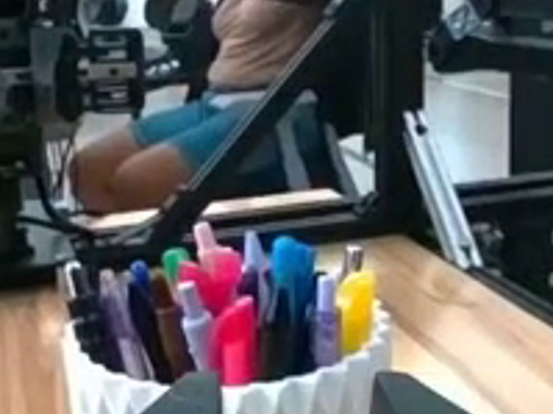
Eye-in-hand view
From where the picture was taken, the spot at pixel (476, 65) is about 36.3 in away.
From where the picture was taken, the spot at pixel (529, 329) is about 24.2 in away.
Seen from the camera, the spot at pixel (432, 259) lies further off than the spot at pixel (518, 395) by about 9.1 in.
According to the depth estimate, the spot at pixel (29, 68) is 22.1 in from the camera.
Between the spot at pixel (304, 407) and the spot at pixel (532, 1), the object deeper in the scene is the spot at pixel (532, 1).
